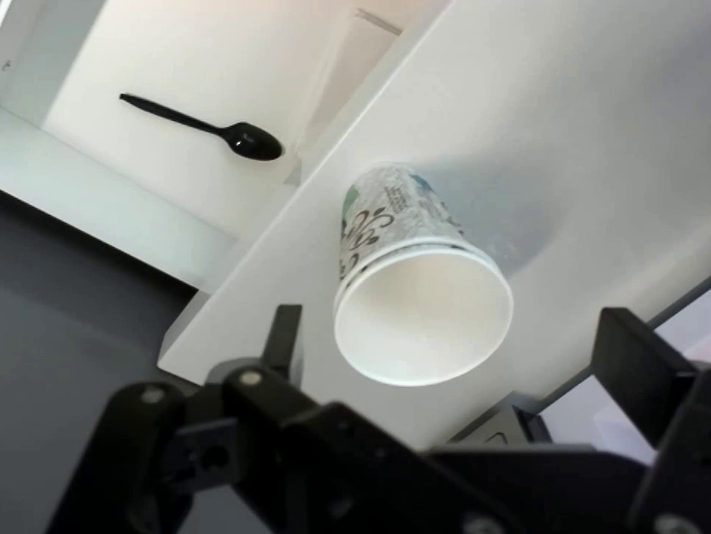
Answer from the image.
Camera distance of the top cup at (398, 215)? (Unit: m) 0.277m
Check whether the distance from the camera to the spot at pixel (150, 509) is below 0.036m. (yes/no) no
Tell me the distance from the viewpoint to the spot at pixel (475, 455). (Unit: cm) 9.5cm
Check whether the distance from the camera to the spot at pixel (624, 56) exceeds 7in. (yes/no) yes
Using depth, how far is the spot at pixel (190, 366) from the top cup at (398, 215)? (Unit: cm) 24.8cm
